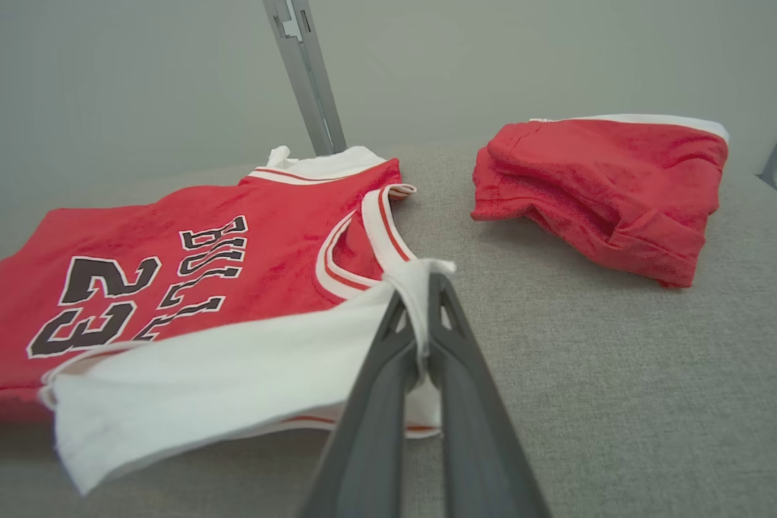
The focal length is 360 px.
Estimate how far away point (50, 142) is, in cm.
77.8
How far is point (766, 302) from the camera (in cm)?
19.8
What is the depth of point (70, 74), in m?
0.687
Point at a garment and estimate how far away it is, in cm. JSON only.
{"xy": [547, 180], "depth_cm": 22.0}
